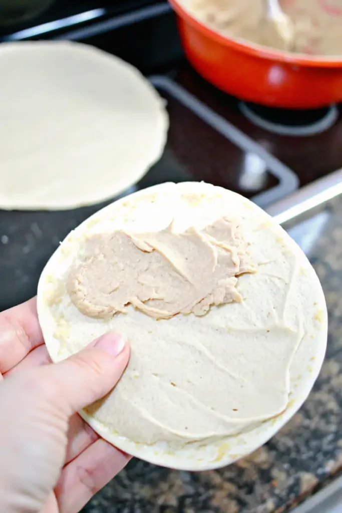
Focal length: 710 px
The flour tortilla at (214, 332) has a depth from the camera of 35.5 centimetres.
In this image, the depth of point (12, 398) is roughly 31.0 centimetres.
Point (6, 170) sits 48.4 centimetres from the camera.
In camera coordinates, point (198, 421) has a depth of 33.7 centimetres.
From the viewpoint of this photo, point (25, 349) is 39.4 centimetres away.
